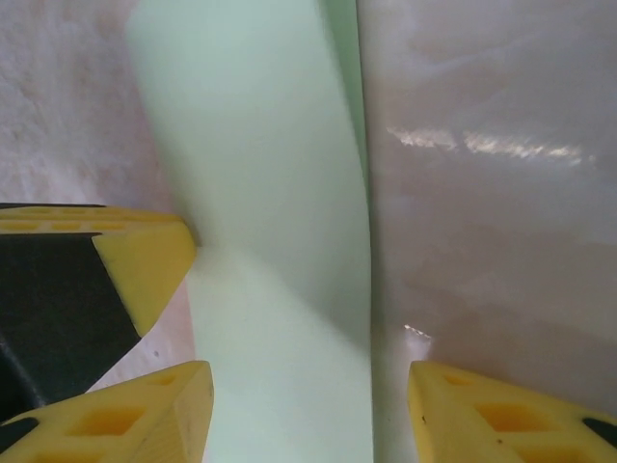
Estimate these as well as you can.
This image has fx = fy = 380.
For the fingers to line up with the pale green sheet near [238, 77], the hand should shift 0.9 in left.
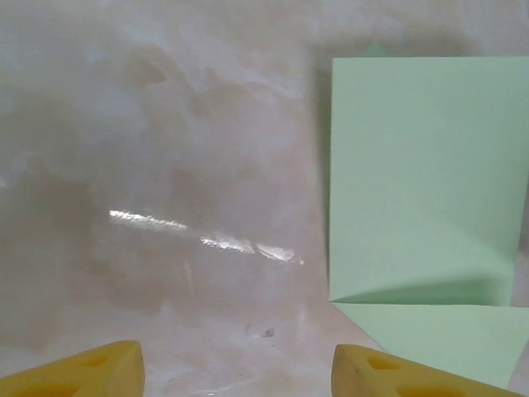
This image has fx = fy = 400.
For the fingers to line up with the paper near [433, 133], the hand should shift 3.5 in right.
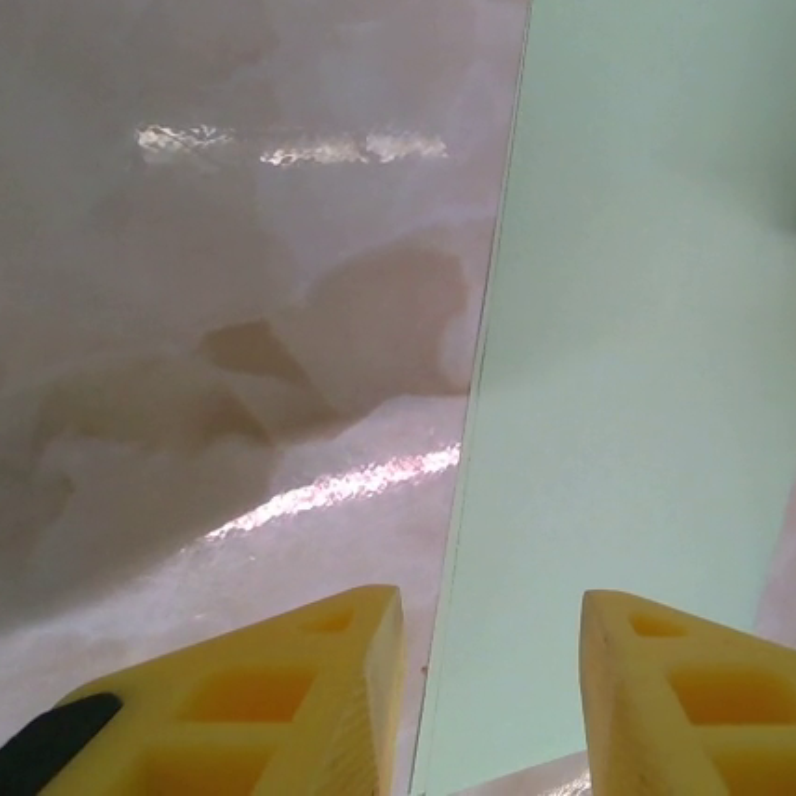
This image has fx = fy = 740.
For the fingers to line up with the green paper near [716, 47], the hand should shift 1.5 in right.
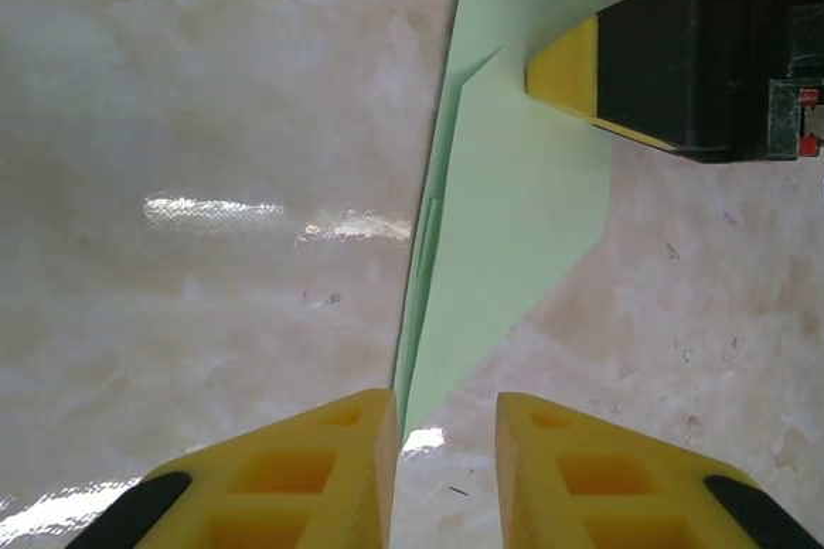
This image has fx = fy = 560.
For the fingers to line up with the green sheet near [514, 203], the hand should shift 1.0 in right.
